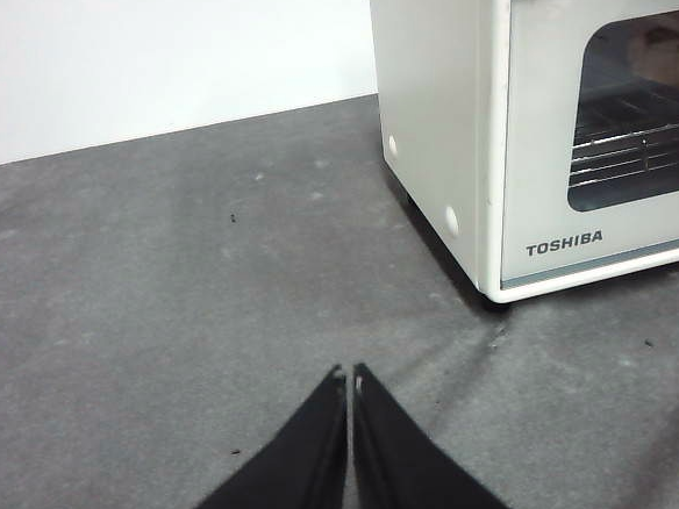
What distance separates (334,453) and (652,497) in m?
0.176

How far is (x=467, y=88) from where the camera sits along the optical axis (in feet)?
0.772

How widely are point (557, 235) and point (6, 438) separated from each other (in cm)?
30.3

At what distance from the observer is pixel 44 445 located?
0.272m

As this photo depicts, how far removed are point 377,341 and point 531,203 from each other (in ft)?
0.381

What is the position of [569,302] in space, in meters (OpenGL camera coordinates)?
(0.136, -0.029, -0.310)

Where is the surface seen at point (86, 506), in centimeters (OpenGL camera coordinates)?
(-11.3, -11.3, -24.0)

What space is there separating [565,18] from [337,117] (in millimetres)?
454

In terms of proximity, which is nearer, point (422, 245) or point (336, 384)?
point (336, 384)

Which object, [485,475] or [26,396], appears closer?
[485,475]

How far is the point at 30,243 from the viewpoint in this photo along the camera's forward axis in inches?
18.29

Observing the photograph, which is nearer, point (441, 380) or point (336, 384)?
point (336, 384)

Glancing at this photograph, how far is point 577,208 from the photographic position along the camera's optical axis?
258 mm

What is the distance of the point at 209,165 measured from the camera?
568 millimetres

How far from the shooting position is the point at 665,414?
0.237 meters

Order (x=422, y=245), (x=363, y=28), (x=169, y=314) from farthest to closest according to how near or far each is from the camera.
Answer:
(x=363, y=28) → (x=422, y=245) → (x=169, y=314)

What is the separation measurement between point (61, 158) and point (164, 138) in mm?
123

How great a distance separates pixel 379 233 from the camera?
1.336 feet

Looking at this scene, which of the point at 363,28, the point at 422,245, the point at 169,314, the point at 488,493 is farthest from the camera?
the point at 363,28

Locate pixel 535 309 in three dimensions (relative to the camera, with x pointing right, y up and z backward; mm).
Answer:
(115, -32, -308)

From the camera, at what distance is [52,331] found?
0.353 meters

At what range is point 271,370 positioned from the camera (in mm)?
297

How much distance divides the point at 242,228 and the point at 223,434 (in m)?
0.212
